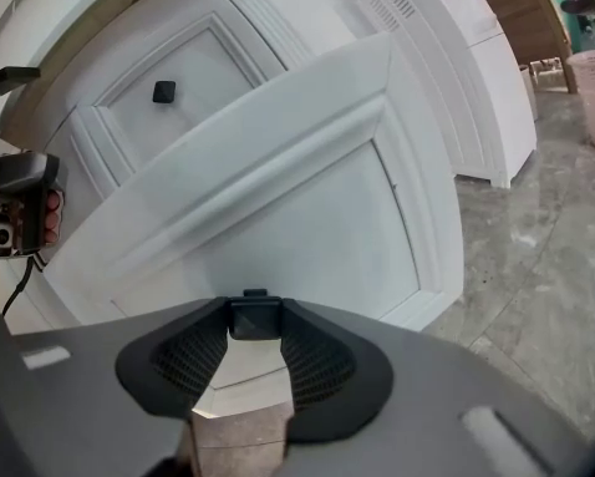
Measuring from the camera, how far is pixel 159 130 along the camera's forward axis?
0.588ft

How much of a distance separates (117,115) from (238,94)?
179 millimetres

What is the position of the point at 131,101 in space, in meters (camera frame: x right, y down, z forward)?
(-0.220, -0.183, 0.149)

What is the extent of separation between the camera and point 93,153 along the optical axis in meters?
0.152

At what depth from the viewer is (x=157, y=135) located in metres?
0.180

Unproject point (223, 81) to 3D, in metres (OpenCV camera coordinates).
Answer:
(-0.087, -0.201, 0.177)

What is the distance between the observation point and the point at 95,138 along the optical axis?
145 millimetres

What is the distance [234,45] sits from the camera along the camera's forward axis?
0.156 m

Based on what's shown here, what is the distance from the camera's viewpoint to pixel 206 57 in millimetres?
157

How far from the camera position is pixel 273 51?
0.169 meters

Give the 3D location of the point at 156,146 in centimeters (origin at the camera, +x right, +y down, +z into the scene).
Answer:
(-18.6, -12.0, 18.5)

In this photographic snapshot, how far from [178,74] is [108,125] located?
12.5 centimetres

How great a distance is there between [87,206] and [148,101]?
7.47 inches

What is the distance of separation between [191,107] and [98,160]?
6.28 inches

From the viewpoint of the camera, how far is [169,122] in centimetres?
18.0

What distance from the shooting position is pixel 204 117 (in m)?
0.190

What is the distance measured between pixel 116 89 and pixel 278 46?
0.775ft

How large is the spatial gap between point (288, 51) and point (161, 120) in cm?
19.5
